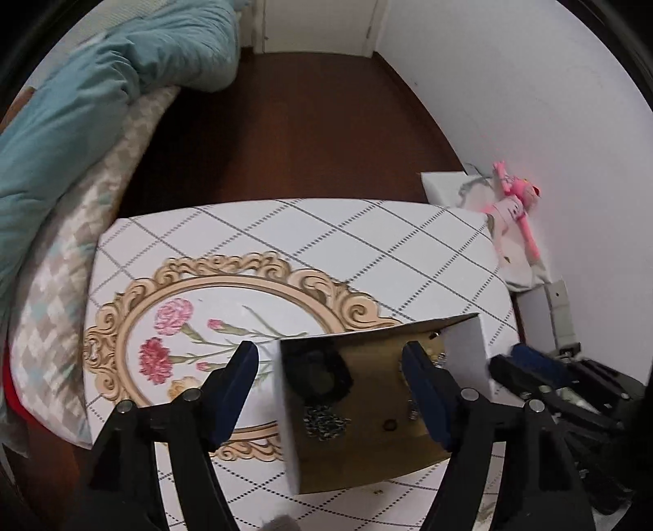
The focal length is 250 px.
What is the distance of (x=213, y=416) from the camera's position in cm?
6.8

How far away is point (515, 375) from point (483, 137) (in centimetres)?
100.4

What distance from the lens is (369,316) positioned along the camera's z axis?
25.2cm

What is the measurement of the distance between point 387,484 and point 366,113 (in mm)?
1383

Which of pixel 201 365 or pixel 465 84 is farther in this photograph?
pixel 465 84

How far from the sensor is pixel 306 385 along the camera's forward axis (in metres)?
0.162

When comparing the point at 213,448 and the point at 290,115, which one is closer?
the point at 213,448

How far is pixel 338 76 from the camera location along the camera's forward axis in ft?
3.975

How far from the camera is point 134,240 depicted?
240 mm

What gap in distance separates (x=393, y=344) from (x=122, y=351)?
0.296 meters

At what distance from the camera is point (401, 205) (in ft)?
1.009

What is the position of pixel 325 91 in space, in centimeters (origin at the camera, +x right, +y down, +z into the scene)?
(-2.0, -103.2, 111.0)

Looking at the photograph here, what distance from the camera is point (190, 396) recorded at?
0.071 m

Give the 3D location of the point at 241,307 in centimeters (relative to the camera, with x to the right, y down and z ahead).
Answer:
(-8.6, 3.0, 23.6)

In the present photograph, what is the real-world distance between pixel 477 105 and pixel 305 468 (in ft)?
3.904

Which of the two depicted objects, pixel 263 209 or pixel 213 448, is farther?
pixel 263 209

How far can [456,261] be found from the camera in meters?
0.291
